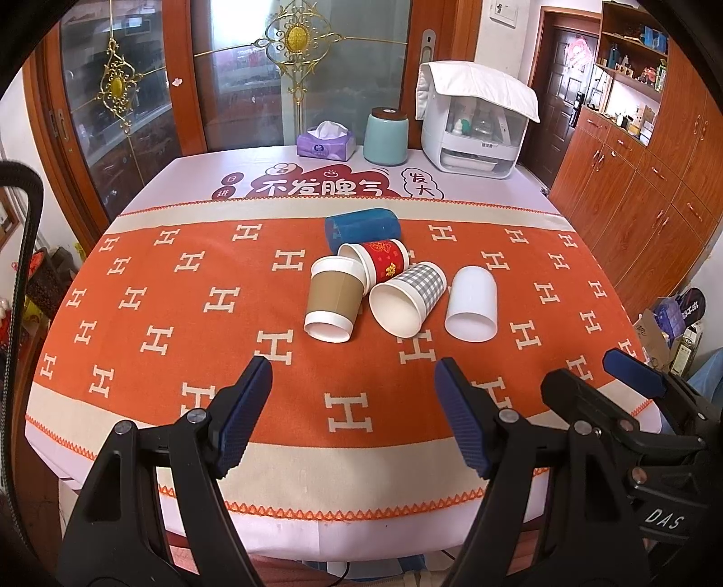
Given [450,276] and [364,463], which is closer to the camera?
[364,463]

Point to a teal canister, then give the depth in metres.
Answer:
[386, 134], 0.598 metres

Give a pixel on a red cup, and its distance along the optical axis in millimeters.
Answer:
(379, 263), 348 millimeters

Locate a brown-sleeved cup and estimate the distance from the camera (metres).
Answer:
[334,300], 0.305 metres

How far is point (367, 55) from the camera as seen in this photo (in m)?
0.578

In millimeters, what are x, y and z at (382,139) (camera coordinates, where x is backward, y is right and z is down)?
(-610, 66, -352)

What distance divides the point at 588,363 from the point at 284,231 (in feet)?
1.843

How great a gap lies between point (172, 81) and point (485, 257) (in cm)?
94.2

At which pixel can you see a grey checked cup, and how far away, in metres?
[409, 297], 0.298 metres

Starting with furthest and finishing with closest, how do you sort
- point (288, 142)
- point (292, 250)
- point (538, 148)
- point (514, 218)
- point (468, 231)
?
1. point (538, 148)
2. point (288, 142)
3. point (514, 218)
4. point (468, 231)
5. point (292, 250)

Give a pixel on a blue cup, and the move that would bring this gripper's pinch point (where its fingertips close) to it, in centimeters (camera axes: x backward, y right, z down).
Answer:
(363,227), offset (-26.4, 1.3, -11.6)

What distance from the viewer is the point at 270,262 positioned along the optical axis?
415 mm

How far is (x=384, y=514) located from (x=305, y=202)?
52.0 cm

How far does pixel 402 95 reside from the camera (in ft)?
2.181

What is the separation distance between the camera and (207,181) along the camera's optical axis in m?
0.589

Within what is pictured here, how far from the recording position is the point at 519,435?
6.2cm

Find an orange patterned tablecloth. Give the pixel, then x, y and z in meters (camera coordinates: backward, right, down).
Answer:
[180,293], at (-0.364, -0.267, 0.013)

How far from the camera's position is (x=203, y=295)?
36.4 cm

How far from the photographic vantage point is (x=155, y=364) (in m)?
0.285

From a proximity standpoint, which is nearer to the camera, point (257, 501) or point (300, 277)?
point (257, 501)

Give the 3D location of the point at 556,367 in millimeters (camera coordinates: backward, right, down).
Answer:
(-313, 292, 120)

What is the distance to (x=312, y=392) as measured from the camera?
11.38 inches

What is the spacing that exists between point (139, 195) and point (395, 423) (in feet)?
2.601
